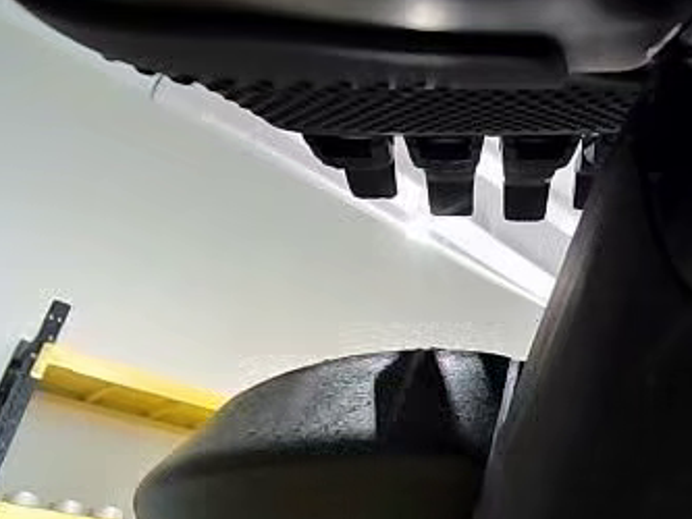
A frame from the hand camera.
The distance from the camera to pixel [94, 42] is 3in.
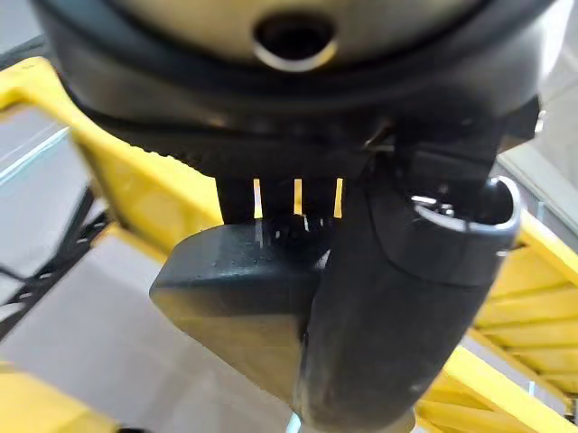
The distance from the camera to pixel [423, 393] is 3in.
